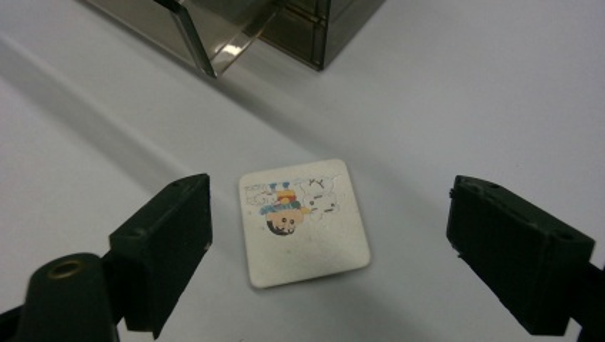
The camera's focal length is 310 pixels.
Test: the small cartoon card width greater than 3 cm? Yes.
Find the distance between the small cartoon card and the camera. About 15.4 cm.
